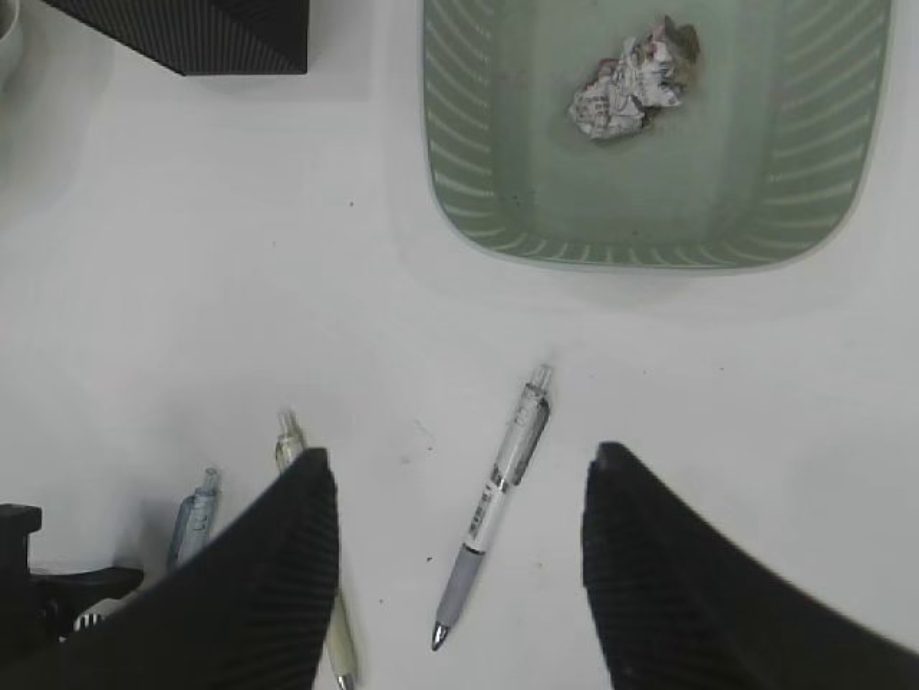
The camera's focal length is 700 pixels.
### sideways offset the grey pen seen at <196, 511> vs gripper
Options: 13.2 cm right | 13.2 cm left
13.2 cm left

### Along the approach axis only, how far from the fingertips to the basket seen at <744, 176>?
Options: 42.7 cm | 20.8 cm
20.8 cm

### How far is the grey pen seen at <196, 511> displaced vertically from the end effector's aim, in the end effector frame?
Options: 17.2 cm down | 17.2 cm up
17.2 cm down

### How far must I push the gripper forward so the fingertips line up with the grey pen seen at <196, 511>?
Options: 19.9 cm | 69.9 cm | 10.6 cm | 37.3 cm
19.9 cm

### Determine the left-right offset of the basket seen at <744, 176> from the fingertips.
Options: 13.2 cm right | 13.2 cm left
13.2 cm right

